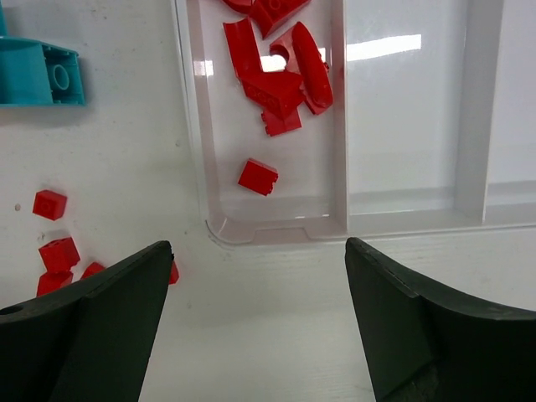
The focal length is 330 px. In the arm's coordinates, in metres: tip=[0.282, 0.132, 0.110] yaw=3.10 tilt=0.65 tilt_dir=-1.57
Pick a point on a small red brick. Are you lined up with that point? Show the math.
Small red brick: at (48, 204)
Spot straight below the gripper: (265, 206)
Error right in the picture ≈ -0.148 m
Error up in the picture ≈ 0.003 m
Picture right, in the arm's axes = (cos(yaw), sin(yaw)) = (cos(3.10), sin(3.10)) = (-0.999, 0.042)
Picture up, in the arm's axes = (-sin(yaw), cos(yaw)) = (-0.042, -0.999)
Move = error right × picture right + error up × picture up = -0.148 × (-0.999, 0.042) + 0.003 × (-0.042, -0.999) = (0.148, -0.009) m
New position = tip + move = (0.282, 0.132) + (0.148, -0.009) = (0.430, 0.123) m
Length of the move = √(0.148² + (-0.009)²) = 0.148 m
Lined up (within 0.02 m)? 0.148 ≥ 0.02, so no
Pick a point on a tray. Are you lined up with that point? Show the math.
Tray: at (400, 159)
Spot straight below the gripper: (265, 206)
Error right in the picture ≈ 0.088 m
Error up in the picture ≈ 0.032 m
Picture right, in the arm's axes = (cos(yaw), sin(yaw)) = (cos(3.10), sin(3.10)) = (-0.999, 0.042)
Picture up, in the arm's axes = (-sin(yaw), cos(yaw)) = (-0.042, -0.999)
Move = error right × picture right + error up × picture up = 0.088 × (-0.999, 0.042) + 0.032 × (-0.042, -0.999) = (-0.089, -0.028) m
New position = tip + move = (0.282, 0.132) + (-0.089, -0.028) = (0.193, 0.104) m
Length of the move = √((-0.089)² + (-0.028)²) = 0.093 m
Lined up (within 0.02 m)? 0.093 ≥ 0.02, so no
